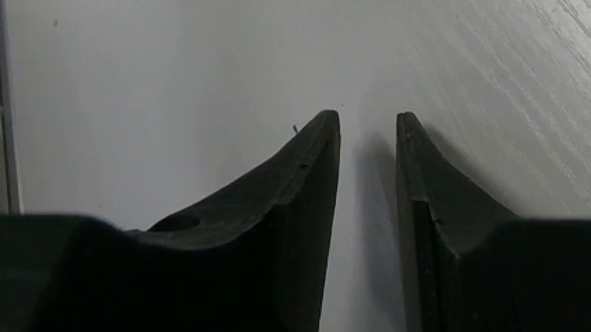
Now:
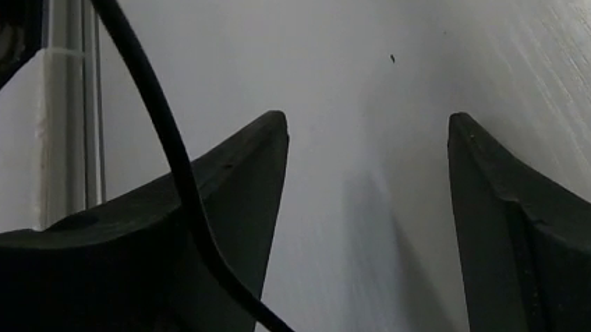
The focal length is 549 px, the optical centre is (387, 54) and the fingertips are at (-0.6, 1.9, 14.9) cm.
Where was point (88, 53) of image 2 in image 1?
[6, 108]
